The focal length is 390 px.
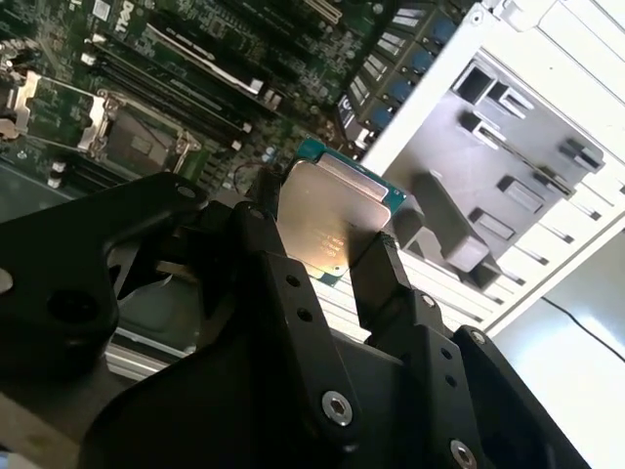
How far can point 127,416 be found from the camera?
56 millimetres

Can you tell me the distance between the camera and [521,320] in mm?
565

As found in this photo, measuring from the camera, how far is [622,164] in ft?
1.417

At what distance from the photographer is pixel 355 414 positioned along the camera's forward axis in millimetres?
63

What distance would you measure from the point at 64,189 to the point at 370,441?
442mm

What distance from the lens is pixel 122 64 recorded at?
1.129 ft

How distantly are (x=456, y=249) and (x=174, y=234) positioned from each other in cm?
26.1

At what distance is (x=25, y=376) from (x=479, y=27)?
23.3 centimetres

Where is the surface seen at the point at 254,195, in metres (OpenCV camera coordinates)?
(-0.020, -0.013, 0.134)

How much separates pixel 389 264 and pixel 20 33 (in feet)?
1.281

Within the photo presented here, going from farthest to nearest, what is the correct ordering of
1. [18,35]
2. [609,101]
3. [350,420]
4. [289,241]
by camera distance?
[609,101], [18,35], [289,241], [350,420]

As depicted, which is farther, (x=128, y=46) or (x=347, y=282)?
(x=347, y=282)

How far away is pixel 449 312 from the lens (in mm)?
543

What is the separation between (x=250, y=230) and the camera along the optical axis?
0.336 ft

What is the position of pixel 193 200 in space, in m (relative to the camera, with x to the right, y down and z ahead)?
(-0.032, -0.009, 0.105)

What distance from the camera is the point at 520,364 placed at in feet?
2.039

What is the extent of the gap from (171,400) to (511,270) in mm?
529

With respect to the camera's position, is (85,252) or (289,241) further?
(289,241)

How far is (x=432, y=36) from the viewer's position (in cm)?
23.3

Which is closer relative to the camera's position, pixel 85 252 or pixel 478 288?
pixel 85 252

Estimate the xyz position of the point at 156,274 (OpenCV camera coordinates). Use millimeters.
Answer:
(-39, 10, 97)

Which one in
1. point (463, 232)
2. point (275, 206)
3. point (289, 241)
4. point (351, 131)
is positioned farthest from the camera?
point (463, 232)
